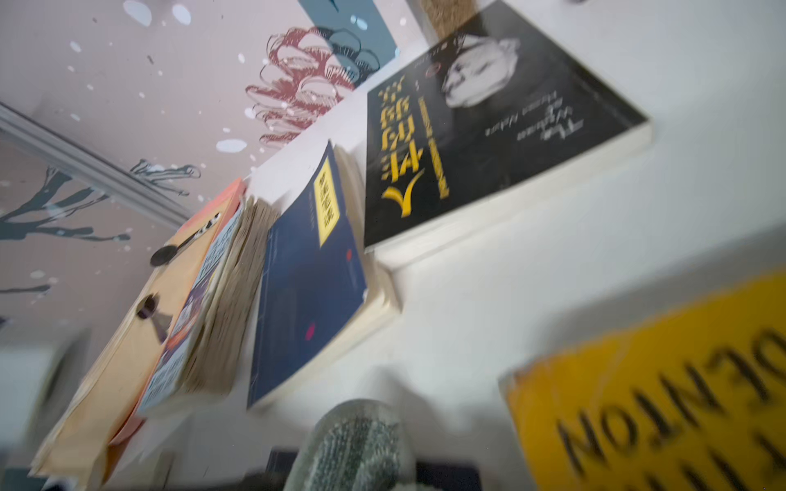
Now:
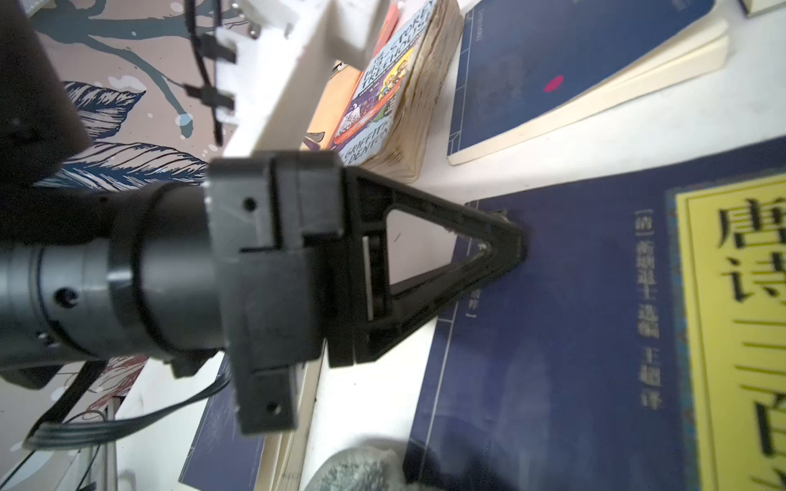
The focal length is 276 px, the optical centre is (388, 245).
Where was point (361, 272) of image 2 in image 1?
out of view
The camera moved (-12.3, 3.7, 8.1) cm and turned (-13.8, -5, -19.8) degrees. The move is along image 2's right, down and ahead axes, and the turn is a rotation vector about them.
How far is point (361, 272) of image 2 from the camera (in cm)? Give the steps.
Match in image 1: out of view, so can't triangulate
Estimated depth: about 8.8 cm
